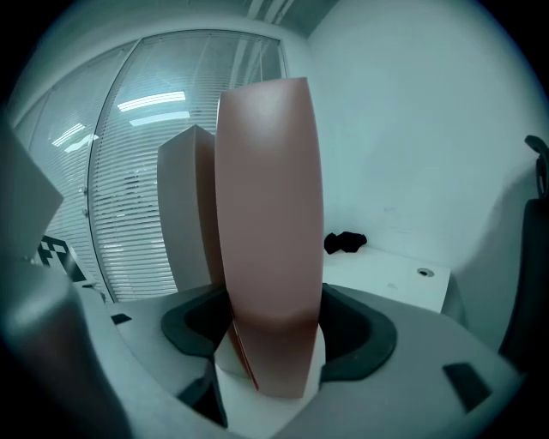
In terms of depth, which comes first from the camera: the salmon-pink flat cardboard box located at (269, 215) or the surface at (334, 271)?
Answer:
the salmon-pink flat cardboard box located at (269, 215)
Which is farther out, the surface at (346, 251) or the surface at (268, 307)?
Answer:
the surface at (346, 251)
Compute the depth of the surface at (366, 226) in camera coordinates.
Answer:
60.5 cm
